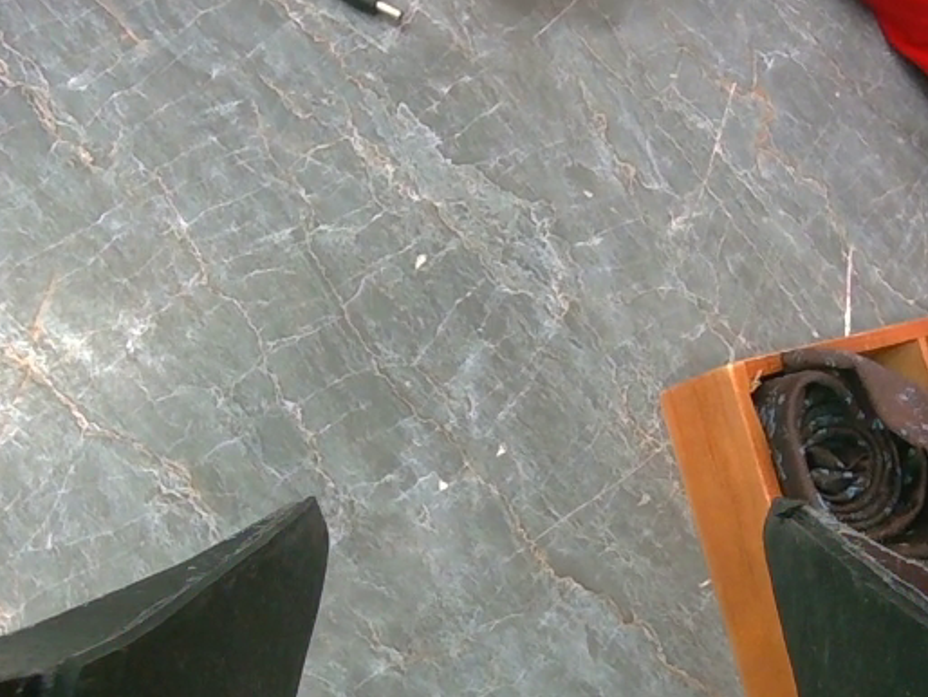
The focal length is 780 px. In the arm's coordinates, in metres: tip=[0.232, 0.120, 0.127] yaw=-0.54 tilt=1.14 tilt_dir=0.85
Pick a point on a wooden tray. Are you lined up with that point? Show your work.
Wooden tray: at (715, 537)
Going straight down, the gripper lands at: (415, 550)
Offset right in the picture ≈ 0.108 m
Offset up in the picture ≈ 0.006 m
Picture right, in the arm's axes = (cos(yaw), sin(yaw)) = (cos(-0.54), sin(-0.54)) = (0.858, -0.514)
Picture up, in the arm's axes = (-sin(yaw), cos(yaw)) = (0.514, 0.858)
Move = offset right × picture right + offset up × picture up = 0.108 × (0.858, -0.514) + 0.006 × (0.514, 0.858) = (0.096, -0.050) m
New position = tip + move = (0.232, 0.120) + (0.096, -0.050) = (0.328, 0.070) m
Distance to move = √(0.096² + (-0.050)²) = 0.108 m
Lined up (within 0.02 m)? 0.108 ≥ 0.02, so no
